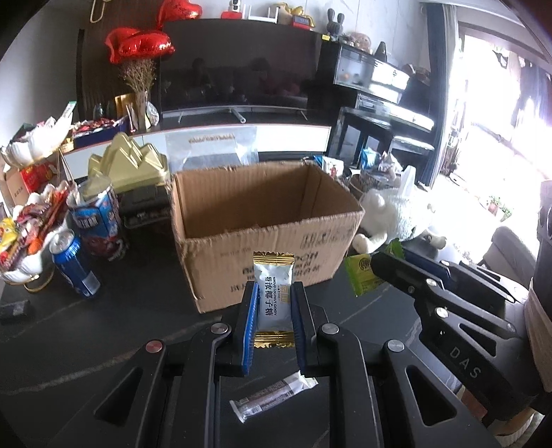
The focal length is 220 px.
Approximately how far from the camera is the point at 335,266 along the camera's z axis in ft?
1.107

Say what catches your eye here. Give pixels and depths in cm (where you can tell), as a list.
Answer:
- table (100, 346)
- silver candy (272, 299): 11.6 cm
- cardboard box (276, 248)

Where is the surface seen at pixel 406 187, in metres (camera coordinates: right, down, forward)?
(0.312, -0.091, 0.447)

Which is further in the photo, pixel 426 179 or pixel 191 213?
pixel 426 179

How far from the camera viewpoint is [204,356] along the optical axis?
6.1 centimetres

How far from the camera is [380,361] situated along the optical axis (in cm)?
6.2

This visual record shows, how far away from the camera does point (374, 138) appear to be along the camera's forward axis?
165.8cm

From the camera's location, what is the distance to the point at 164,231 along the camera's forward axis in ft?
1.191

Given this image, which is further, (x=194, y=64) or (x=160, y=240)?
(x=194, y=64)

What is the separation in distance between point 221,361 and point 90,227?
0.346 meters

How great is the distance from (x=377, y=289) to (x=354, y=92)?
141.0 cm

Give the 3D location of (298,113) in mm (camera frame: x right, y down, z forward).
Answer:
(191, -922, 1620)

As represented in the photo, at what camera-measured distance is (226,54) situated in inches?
45.04

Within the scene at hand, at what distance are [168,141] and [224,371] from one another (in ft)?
1.479

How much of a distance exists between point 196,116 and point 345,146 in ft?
4.859

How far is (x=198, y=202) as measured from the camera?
0.331 m

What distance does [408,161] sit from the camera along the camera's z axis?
76.90 inches

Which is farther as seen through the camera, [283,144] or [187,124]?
[283,144]
